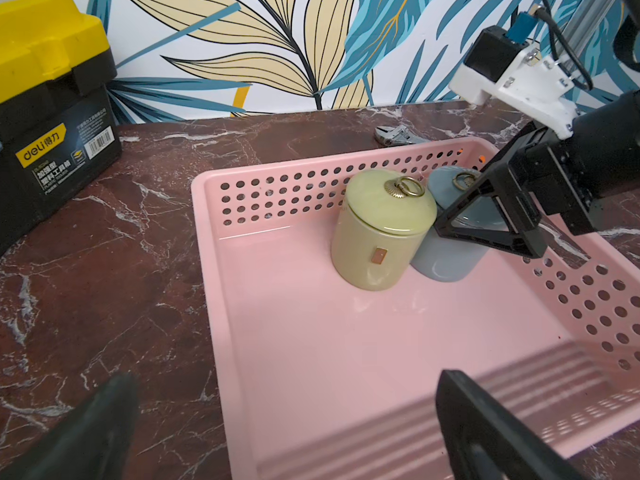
Looking at the image, the yellow-green canister is positioned relative to the pink basket @ column 579, row 344 in this vertical direction: up.
The pink basket @ column 579, row 344, as compared with the yellow-green canister, is found further to the right in the image.
